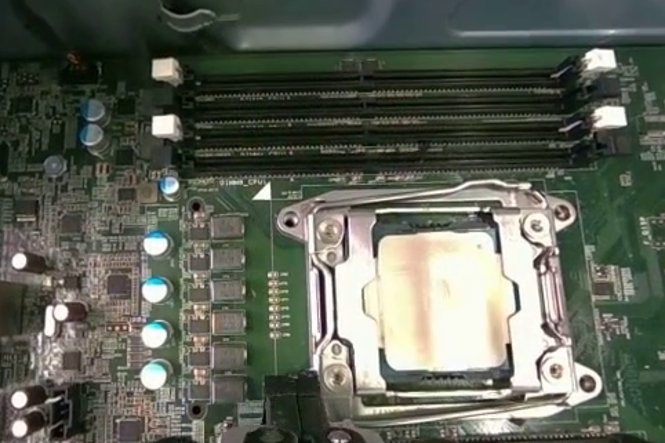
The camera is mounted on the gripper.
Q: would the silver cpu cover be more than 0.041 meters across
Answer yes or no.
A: yes
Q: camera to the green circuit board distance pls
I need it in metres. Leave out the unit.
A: 0.186
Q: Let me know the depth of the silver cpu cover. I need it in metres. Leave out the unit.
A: 0.172
